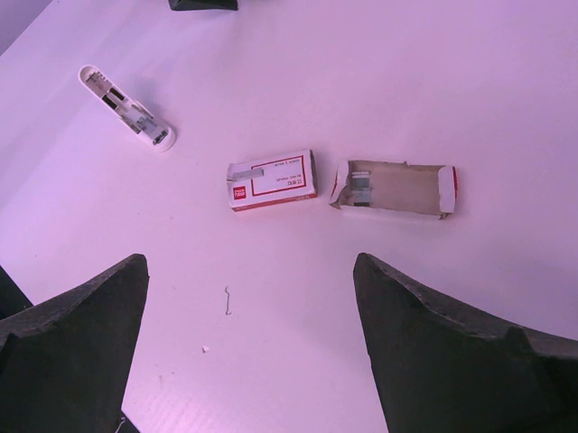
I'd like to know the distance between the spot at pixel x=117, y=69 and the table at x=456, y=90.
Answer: 37.2 centimetres
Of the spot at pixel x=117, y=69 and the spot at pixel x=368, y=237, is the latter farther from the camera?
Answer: No
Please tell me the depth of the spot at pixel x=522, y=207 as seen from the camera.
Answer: 25.2 centimetres
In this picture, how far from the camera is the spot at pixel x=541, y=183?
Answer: 25.6 centimetres
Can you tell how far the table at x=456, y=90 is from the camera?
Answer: 30.3 centimetres
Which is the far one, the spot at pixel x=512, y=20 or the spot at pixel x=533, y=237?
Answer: The spot at pixel x=512, y=20
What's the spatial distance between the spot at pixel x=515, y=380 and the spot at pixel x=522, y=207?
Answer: 22.2 centimetres
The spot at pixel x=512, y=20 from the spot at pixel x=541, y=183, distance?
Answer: 14.7 centimetres
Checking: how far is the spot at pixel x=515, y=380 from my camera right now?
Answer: 6.2 centimetres
